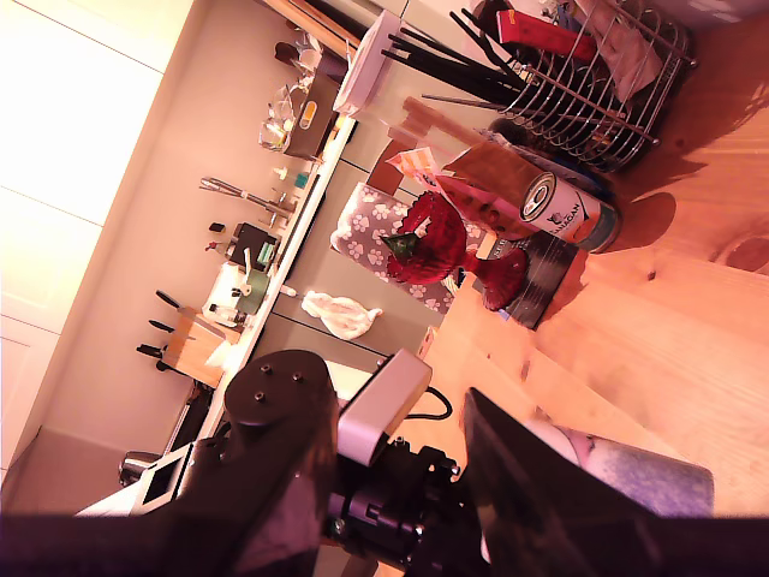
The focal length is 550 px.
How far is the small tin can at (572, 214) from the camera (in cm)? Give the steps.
True size ≈ 9.7 cm
Endpoints: (528, 192), (615, 236)
Apparent size = √((615 − 528)² + (236 − 192)²) = 97 px
Depth = focal length × true size / apparent size = 550 × 9.7 / 97 = 55.0 cm
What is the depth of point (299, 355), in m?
0.333
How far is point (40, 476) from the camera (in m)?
2.325
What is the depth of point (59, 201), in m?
1.997
